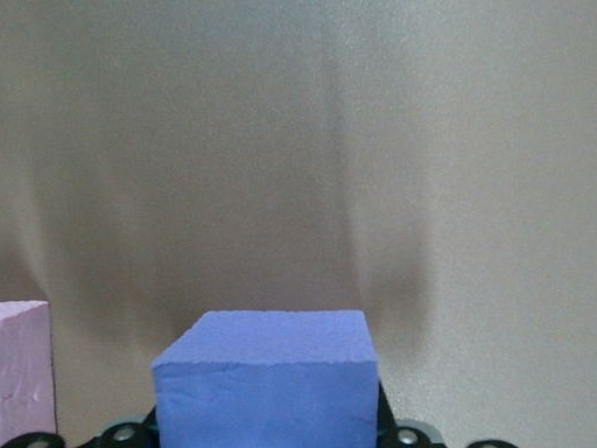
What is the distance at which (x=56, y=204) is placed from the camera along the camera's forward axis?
0.172m

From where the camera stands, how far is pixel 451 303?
0.541 ft

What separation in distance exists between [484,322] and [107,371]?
0.145 metres

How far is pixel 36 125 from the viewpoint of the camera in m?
0.171

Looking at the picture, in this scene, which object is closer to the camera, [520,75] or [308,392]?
[308,392]

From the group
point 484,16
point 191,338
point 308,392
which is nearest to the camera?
point 308,392

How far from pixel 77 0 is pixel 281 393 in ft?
0.512

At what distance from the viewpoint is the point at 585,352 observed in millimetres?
163

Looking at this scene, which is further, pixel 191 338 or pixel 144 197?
pixel 144 197

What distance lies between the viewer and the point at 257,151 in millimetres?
166

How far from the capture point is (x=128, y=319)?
17.3cm

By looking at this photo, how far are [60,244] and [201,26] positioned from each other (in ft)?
0.318

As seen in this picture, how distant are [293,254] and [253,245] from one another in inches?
0.59

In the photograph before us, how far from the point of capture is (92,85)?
16.9 cm

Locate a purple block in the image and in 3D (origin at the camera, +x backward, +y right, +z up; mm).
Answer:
(266, 403), at (-110, -8, -44)

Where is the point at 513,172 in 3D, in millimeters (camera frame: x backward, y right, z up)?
(-161, 78, 19)

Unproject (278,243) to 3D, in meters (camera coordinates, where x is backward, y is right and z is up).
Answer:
(-0.168, -0.007, -0.007)

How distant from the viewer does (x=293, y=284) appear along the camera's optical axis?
168 millimetres
